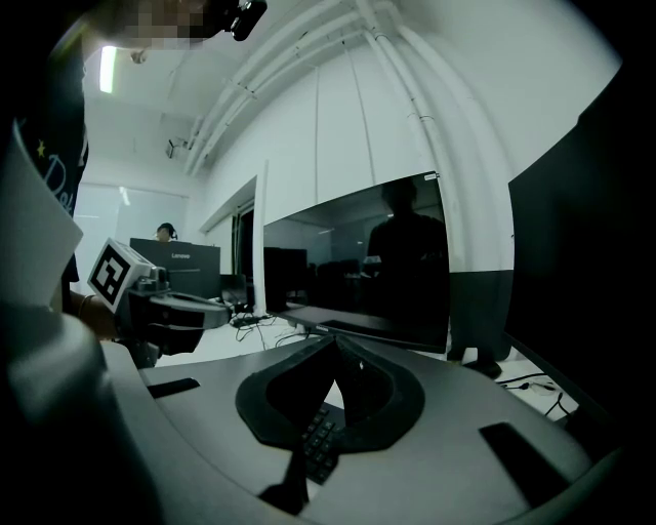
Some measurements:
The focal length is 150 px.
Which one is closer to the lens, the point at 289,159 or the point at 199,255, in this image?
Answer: The point at 199,255
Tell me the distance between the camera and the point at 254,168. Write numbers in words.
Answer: One hundred twelve centimetres
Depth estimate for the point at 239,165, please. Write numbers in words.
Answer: One hundred thirty-two centimetres
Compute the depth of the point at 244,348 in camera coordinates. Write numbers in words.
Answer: Forty-eight centimetres
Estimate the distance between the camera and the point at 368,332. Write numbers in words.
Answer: Thirty-four centimetres
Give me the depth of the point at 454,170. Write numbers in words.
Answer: Thirty-nine centimetres
